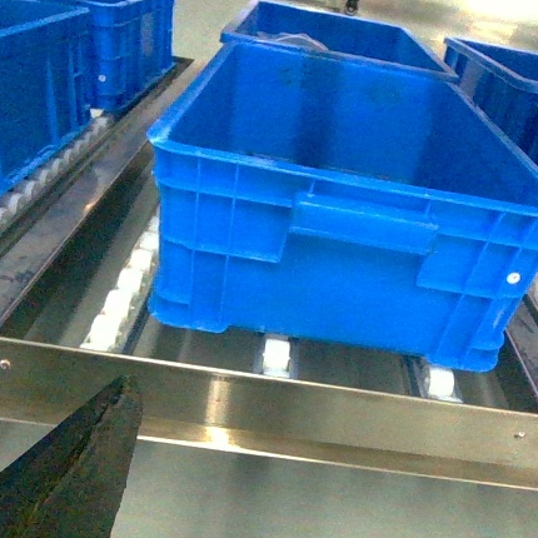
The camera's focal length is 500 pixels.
**Determine whether the large blue crate located at (347, 208) is within 10 cm of the end-effector fingertips. (Y/N)**
N

